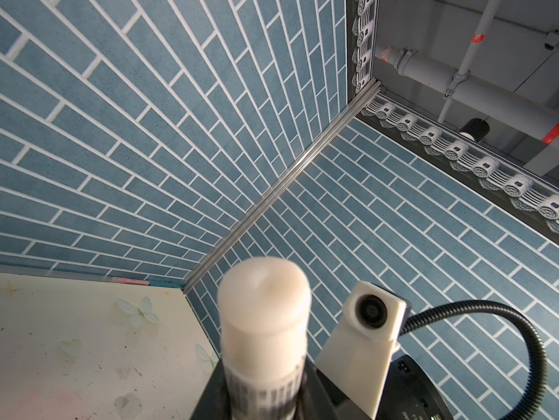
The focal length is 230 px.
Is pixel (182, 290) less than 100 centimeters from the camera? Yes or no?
Yes
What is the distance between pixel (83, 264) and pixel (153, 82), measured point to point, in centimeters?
About 41.8 centimeters
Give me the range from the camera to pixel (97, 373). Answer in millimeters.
About 370 millimeters
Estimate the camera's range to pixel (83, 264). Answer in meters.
About 0.509 meters
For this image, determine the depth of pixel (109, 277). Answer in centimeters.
About 56.5 centimeters
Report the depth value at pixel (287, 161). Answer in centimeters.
About 80.5 centimeters
